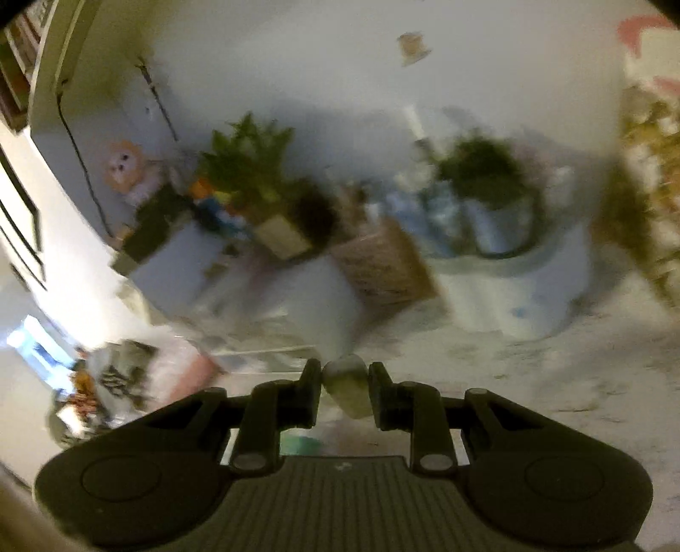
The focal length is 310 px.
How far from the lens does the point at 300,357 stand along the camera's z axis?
34.7 centimetres

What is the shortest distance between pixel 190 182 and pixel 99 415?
155.0cm

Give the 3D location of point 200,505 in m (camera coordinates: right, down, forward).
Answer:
(-0.023, 0.034, 0.039)

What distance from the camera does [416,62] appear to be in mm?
235

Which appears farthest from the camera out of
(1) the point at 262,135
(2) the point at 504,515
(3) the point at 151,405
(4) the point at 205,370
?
(4) the point at 205,370

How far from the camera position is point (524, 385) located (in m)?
0.206

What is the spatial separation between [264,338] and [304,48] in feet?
1.054

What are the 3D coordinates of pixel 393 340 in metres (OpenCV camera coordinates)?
(0.053, 0.047, 0.321)

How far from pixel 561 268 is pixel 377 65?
24.7 centimetres

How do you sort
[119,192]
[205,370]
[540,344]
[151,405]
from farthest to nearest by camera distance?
[205,370], [151,405], [119,192], [540,344]

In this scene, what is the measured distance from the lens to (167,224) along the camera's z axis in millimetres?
349

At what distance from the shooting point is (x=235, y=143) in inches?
12.33

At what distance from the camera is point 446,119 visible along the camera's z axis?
0.866ft

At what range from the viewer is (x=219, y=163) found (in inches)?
12.64

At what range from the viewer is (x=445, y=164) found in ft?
0.662

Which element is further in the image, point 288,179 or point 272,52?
point 288,179

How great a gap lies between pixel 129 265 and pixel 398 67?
367 millimetres

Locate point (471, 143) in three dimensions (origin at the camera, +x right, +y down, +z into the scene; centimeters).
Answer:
(9.8, -11.5, 20.6)

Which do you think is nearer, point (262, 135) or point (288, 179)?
point (262, 135)

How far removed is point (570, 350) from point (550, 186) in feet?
0.414

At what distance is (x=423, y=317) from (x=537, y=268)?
0.490 feet

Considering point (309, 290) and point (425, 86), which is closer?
point (425, 86)

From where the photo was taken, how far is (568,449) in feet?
0.161
